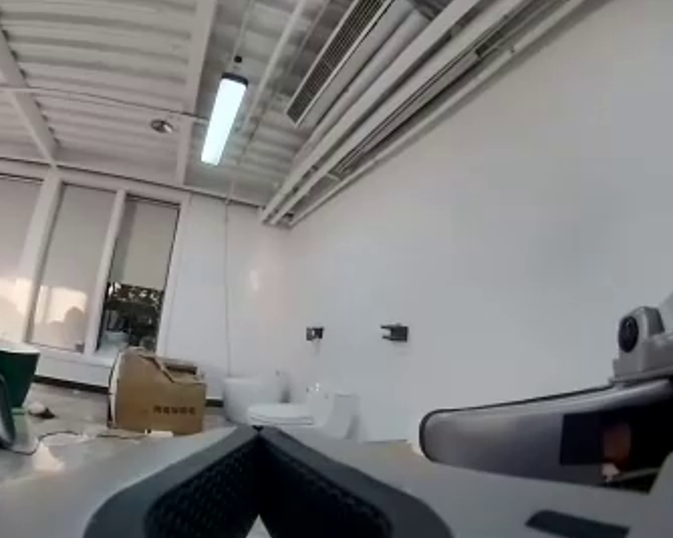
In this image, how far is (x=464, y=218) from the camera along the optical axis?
187.5cm

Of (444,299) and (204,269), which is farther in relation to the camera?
(204,269)

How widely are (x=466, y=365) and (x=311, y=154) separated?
213.4 centimetres

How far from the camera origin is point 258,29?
5.780ft

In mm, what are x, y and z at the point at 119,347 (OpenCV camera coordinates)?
(-2593, 974, 3001)

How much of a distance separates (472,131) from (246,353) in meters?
3.29

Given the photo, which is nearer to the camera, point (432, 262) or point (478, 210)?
point (478, 210)

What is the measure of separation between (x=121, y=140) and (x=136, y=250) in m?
1.41

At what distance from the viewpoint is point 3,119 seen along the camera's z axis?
192.7cm

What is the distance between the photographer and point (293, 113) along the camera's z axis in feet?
7.67

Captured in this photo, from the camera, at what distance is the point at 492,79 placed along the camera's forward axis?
1783 millimetres

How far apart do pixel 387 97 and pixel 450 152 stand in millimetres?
614

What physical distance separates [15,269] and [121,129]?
2.21 m

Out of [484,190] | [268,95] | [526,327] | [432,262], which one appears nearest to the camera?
[526,327]

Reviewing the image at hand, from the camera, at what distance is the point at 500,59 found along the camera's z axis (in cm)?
158.6

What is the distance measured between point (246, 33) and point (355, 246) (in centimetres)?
191.8

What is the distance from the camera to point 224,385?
9.965 feet

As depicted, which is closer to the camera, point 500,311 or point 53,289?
point 500,311

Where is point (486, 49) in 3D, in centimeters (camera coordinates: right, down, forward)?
(99.6, -133.9, 166.5)

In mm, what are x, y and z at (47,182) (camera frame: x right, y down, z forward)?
(-3611, -1202, 2706)

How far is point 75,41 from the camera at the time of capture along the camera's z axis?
147.1 cm

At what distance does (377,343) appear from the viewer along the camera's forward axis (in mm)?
2276

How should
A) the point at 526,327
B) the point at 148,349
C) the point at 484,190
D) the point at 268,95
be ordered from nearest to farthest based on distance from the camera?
the point at 526,327
the point at 484,190
the point at 268,95
the point at 148,349
